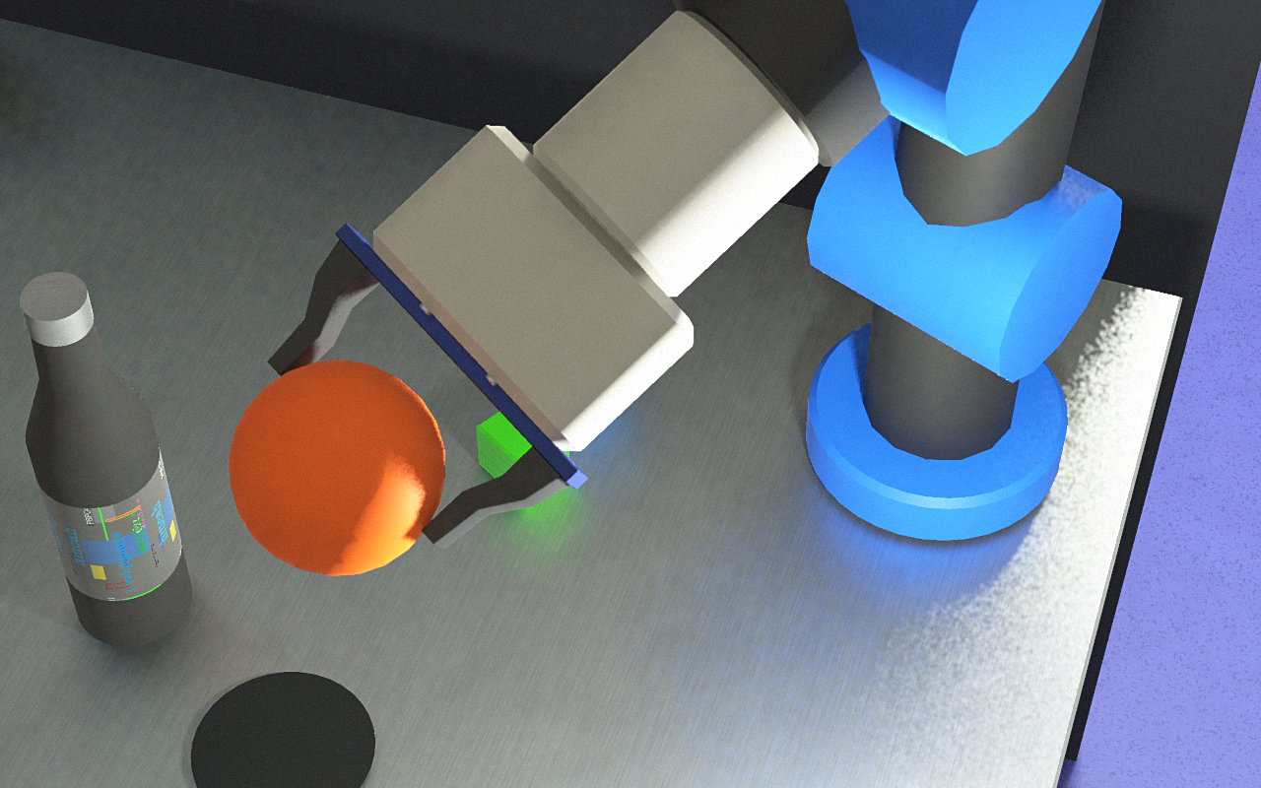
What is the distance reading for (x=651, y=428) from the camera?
4.358 feet

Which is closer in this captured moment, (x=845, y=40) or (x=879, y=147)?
(x=845, y=40)

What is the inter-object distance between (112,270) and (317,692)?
1.080 feet

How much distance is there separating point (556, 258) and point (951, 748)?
1.555 ft

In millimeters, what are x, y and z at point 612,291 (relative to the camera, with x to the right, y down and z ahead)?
(-6, -35, 814)

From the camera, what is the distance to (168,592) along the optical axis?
4.003 feet

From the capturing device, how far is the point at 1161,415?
1.73 meters

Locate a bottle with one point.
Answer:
(100, 475)

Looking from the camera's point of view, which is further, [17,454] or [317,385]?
[17,454]

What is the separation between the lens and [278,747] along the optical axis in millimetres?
1190

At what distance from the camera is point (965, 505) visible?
4.112 ft

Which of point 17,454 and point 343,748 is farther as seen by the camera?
point 17,454

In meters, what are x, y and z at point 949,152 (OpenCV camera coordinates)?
(0.148, -0.112, 1.117)

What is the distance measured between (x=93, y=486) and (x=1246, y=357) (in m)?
1.53

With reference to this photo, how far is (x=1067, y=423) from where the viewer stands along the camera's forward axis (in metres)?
1.29

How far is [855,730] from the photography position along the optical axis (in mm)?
1201

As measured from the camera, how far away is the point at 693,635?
1239mm

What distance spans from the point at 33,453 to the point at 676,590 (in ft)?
1.10
